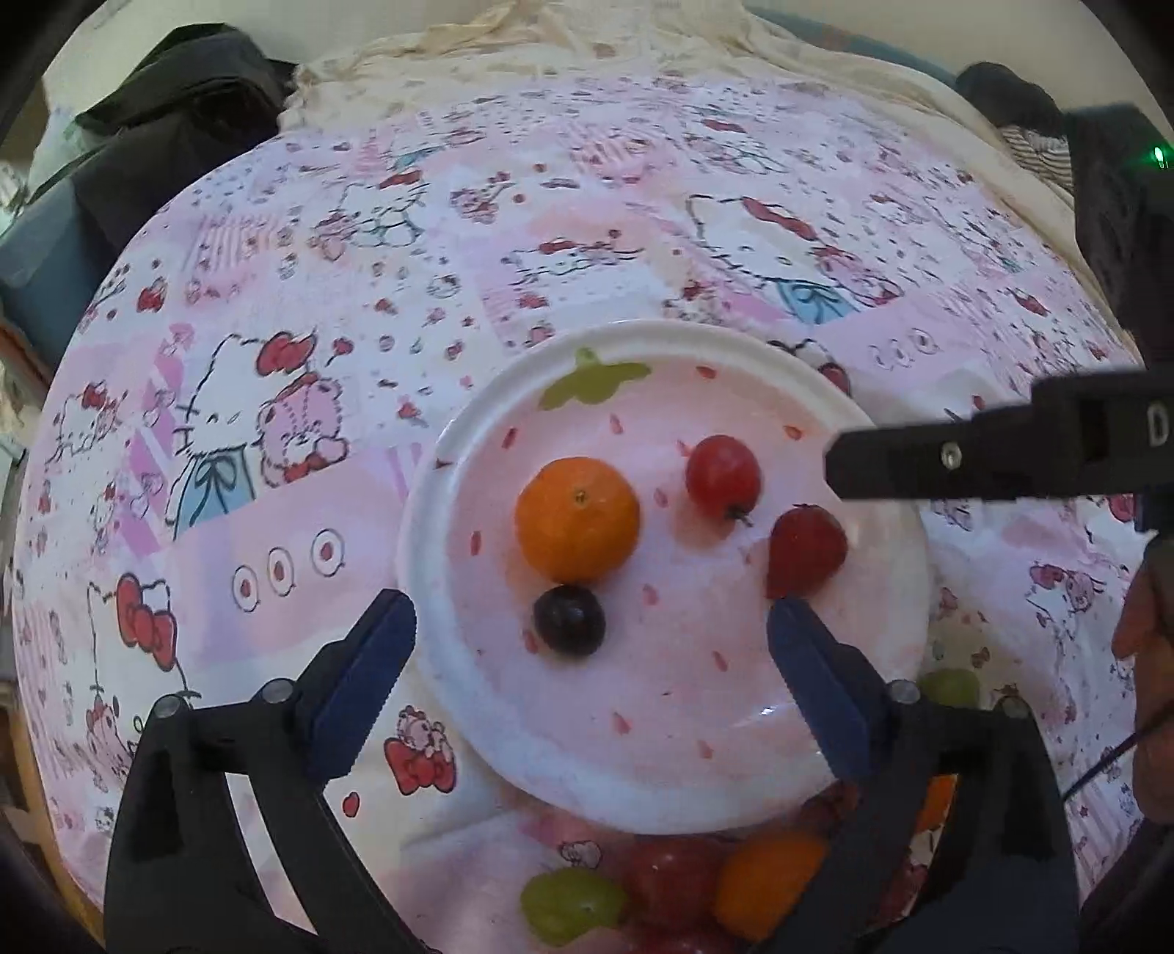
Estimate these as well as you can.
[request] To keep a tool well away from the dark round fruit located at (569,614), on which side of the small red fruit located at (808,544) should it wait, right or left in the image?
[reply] right
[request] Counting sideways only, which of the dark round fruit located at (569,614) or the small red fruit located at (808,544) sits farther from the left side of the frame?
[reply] the small red fruit
